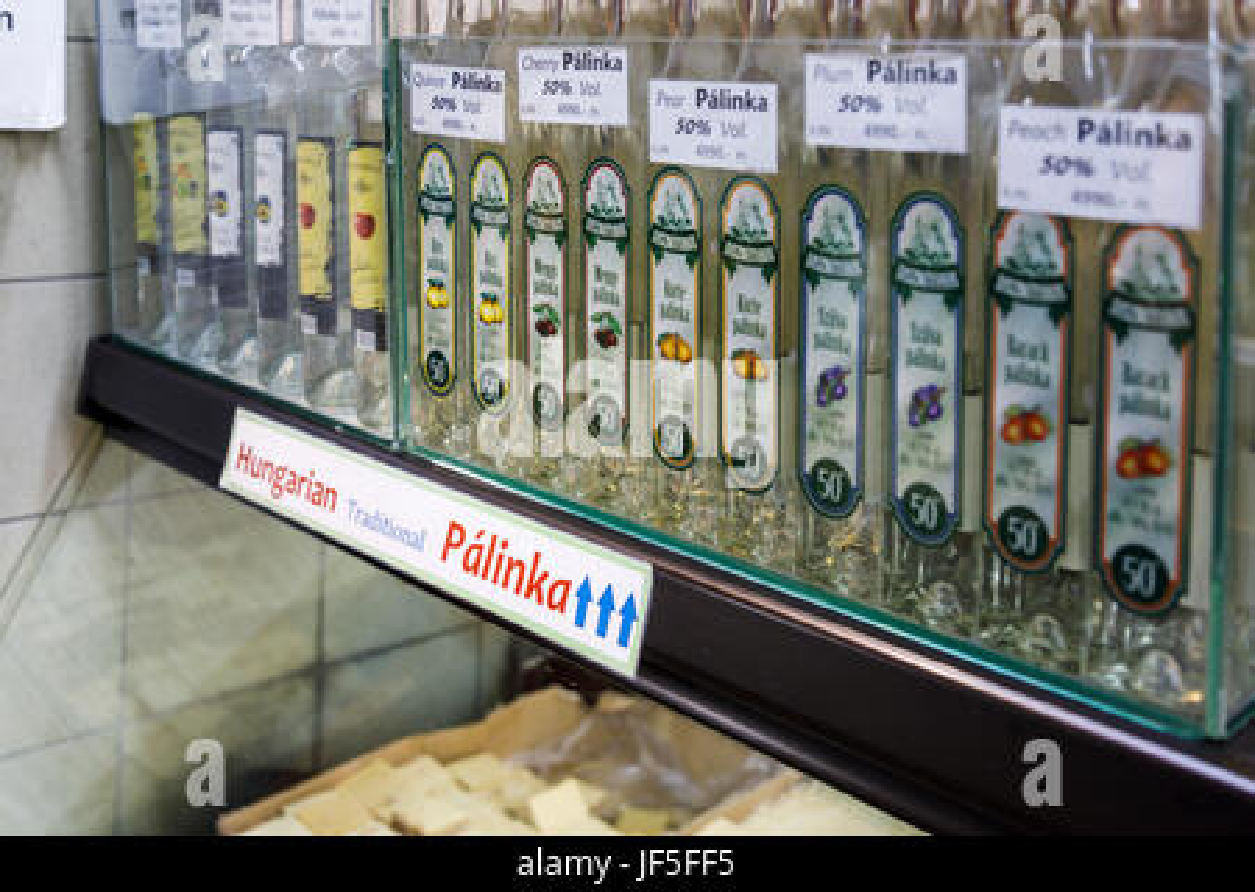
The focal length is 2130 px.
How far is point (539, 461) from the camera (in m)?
1.224
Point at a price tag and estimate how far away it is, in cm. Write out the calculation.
Position in the image: (1103, 165)
Opposite edges: (999, 154), (1200, 174)
Apparent size = sqrt((1200 - 999)^2 + (174 - 154)^2) = 202 px
True size: about 8.3 cm
Depth = focal length * true size / apparent size = 2130 * 8.3 / 202 = 87.5 cm
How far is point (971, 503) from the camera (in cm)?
95.9
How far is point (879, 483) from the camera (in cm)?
100.5
